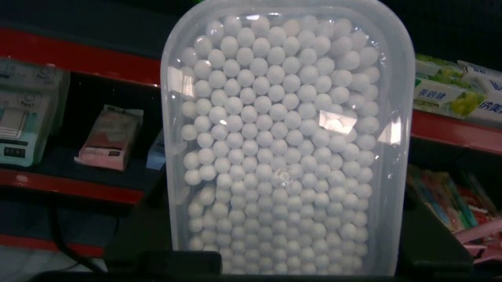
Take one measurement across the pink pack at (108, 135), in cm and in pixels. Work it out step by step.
Actual span ≈ 12.4 cm
Endpoints: (92, 129), (133, 145)
Apparent span = √((133 - 92)² + (145 - 129)²) = 44 px
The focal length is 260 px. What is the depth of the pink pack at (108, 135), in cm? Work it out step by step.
Distance = focal length × actual span / apparent span = 260 × 12.4 / 44 = 73.3 cm
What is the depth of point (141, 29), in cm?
38.6
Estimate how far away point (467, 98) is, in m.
0.379
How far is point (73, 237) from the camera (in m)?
0.886
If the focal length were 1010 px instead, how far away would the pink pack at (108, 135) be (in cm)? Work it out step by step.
Distance = focal length × actual span / apparent span = 1010 × 12.4 / 44 = 284.6 cm
